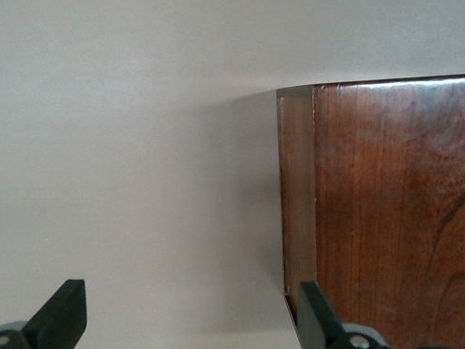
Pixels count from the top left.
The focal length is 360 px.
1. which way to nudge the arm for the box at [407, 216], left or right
Right.
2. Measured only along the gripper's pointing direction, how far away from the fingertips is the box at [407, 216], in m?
0.202 metres from the fingertips.
